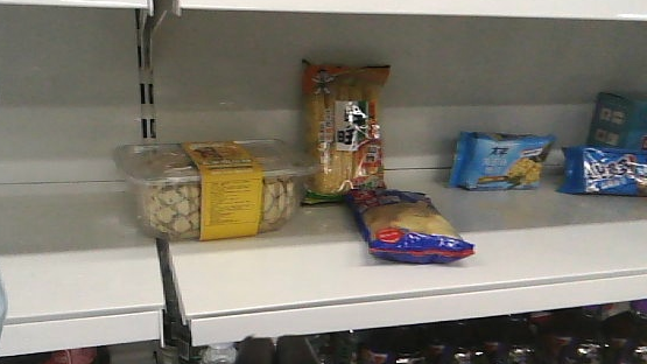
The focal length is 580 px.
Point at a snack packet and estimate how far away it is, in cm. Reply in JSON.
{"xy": [339, 95], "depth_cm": 81.5}
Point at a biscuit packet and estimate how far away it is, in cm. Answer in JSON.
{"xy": [492, 160], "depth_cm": 88.3}
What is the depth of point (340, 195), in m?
0.824
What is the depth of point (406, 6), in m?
0.472
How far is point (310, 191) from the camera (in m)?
0.819
